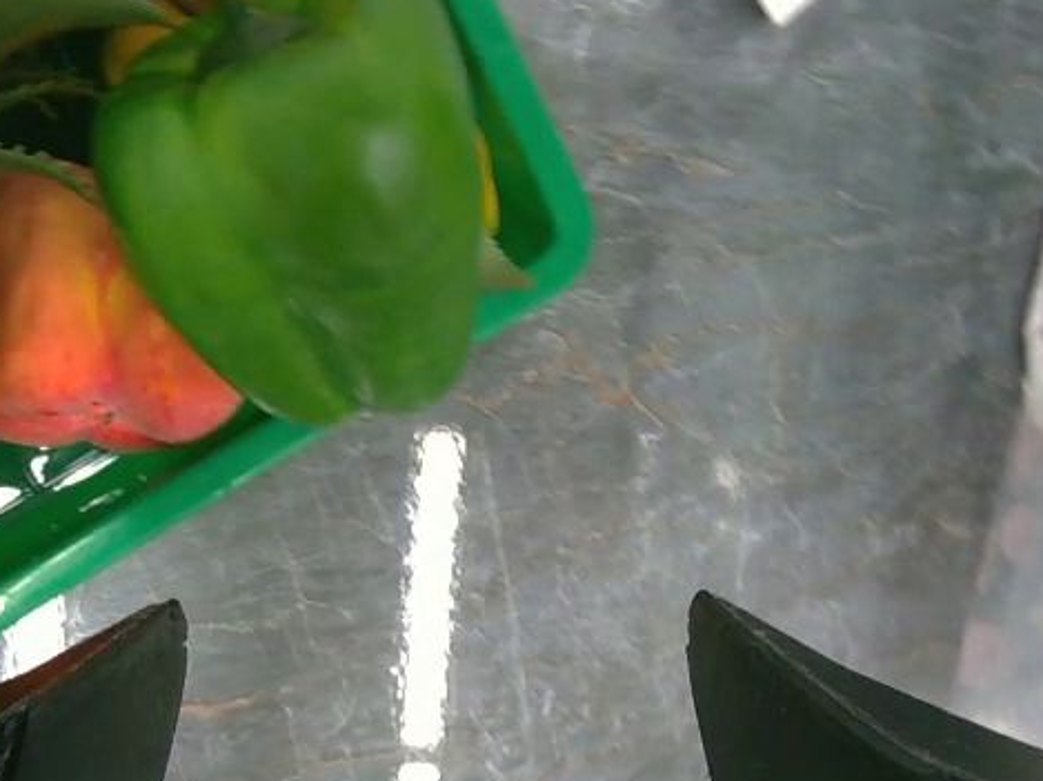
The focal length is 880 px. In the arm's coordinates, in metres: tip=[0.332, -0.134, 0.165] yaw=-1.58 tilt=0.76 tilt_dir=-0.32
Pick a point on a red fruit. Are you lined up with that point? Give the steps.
Red fruit: at (87, 366)
Spot straight below the gripper: (315, 498)
Error right in the picture ~ -0.060 m
Error up in the picture ~ 0.044 m
Picture right, in the arm's axes = (cos(yaw), sin(yaw)) = (cos(-1.58), sin(-1.58)) = (-0.009, -1.000)
Picture up, in the arm's axes = (-sin(yaw), cos(yaw)) = (1.000, -0.009)
Move = error right * picture right + error up * picture up = -0.060 * (-0.009, -1.000) + 0.044 * (1.000, -0.009) = (0.045, 0.060) m
New position = tip + move = (0.332, -0.134) + (0.045, 0.060) = (0.377, -0.074) m
Distance to move = sqrt(0.045**2 + 0.060**2) = 0.075 m
Lined up (within 0.02 m)? 0.075 >= 0.02, so no
